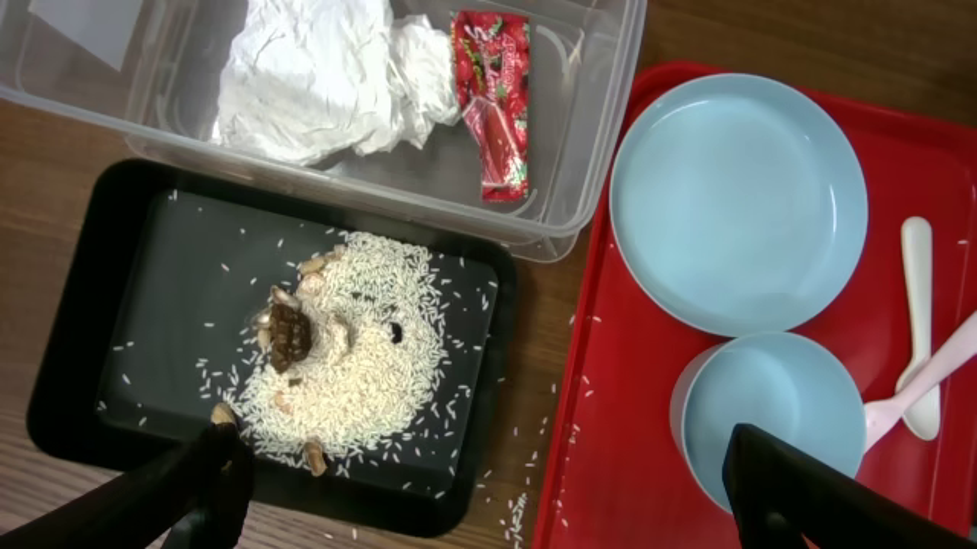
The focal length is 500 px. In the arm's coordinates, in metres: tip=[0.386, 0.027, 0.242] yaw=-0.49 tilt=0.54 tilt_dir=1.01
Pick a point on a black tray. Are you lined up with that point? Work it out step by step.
Black tray: pixel (153, 243)
Where the gripper would land: (472, 355)
Error right in the image: about -0.219 m
Error up in the image: about 0.076 m
Image right, in the arm's axes = (cos(yaw), sin(yaw)) = (cos(-0.49), sin(-0.49)) = (0.882, -0.471)
Image up, in the arm's axes = (-sin(yaw), cos(yaw)) = (0.471, 0.882)
Move = error right * image right + error up * image up = -0.219 * (0.882, -0.471) + 0.076 * (0.471, 0.882) = (-0.157, 0.170) m
New position = tip + move = (0.386, 0.027) + (-0.157, 0.170) = (0.229, 0.197) m
Length of the move = sqrt((-0.157)^2 + 0.170^2) = 0.231 m
Lined up (within 0.02 m)? 0.231 >= 0.02, so no
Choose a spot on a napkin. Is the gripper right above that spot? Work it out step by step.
Napkin: pixel (330, 77)
Where the gripper would land: (472, 355)
Error right in the image: about -0.096 m
Error up in the image: about 0.186 m
Image right, in the arm's axes = (cos(yaw), sin(yaw)) = (cos(-0.49), sin(-0.49)) = (0.882, -0.471)
Image up, in the arm's axes = (-sin(yaw), cos(yaw)) = (0.471, 0.882)
Move = error right * image right + error up * image up = -0.096 * (0.882, -0.471) + 0.186 * (0.471, 0.882) = (0.003, 0.209) m
New position = tip + move = (0.386, 0.027) + (0.003, 0.209) = (0.389, 0.236) m
Length of the move = sqrt(0.003^2 + 0.209^2) = 0.209 m
Lined up (within 0.02 m)? 0.209 >= 0.02, so no
